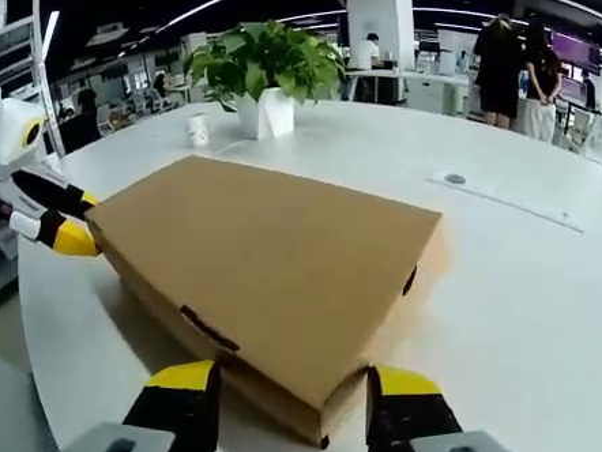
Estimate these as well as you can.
(1) Depth check: is the surface at (104, 119) in front of the surface at (181, 119) from the camera's point of view? (Y/N)
Solution: N
(2) Is the surface at (454, 272) or is the surface at (384, 292) the farther one from the camera? Use a full sentence.
Solution: Depth comparison of the surface at (454, 272) and the surface at (384, 292): the farther is the surface at (454, 272).
(3) How far are the surface at (454, 55) and the surface at (384, 292) from each other (m)? No need to be exact. Use a full sentence.
Solution: The segment joining the surface at (454, 55) and the surface at (384, 292) has a length of 5.8 m.
(4) Could you check which is nearer to the camera, the surface at (417, 87) or the surface at (454, 55)? Use a full sentence.
Solution: From the camera's viewpoint, the closer of the surface at (417, 87) and the surface at (454, 55) is the surface at (417, 87).
(5) What distance is the surface at (204, 109) from the camera at (m)? No need to be exact. Use a full sentence.
Solution: The camera sees the surface at (204, 109) at a depth of 1.3 m.
(6) need distance the surface at (104, 119) to the surface at (454, 272)
Answer in m. No need to be exact. Use a full sentence.
Solution: From the surface at (104, 119) to the surface at (454, 272) it is 5.7 m.
